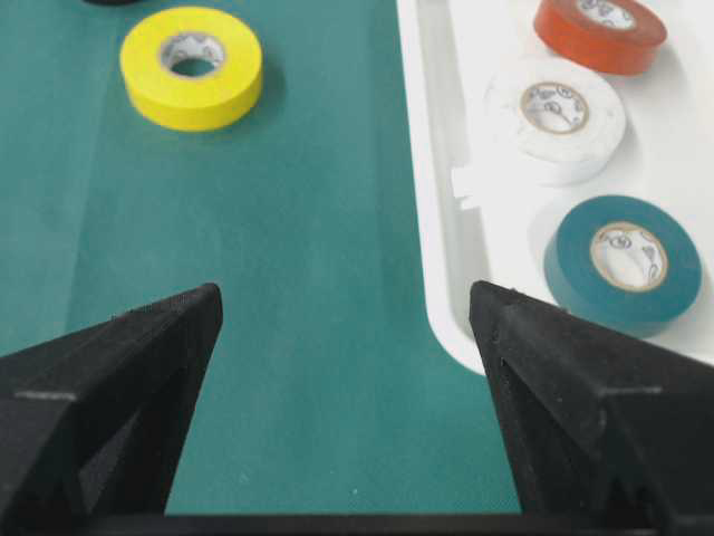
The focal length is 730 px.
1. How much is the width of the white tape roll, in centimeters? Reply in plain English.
That'd be about 7.5 cm.
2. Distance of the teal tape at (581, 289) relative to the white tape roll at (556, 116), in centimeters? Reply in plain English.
Approximately 11.0 cm.
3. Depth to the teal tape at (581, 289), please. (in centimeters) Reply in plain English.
About 33.5 cm.
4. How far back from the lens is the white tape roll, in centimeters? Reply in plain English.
Looks like 39.3 cm.
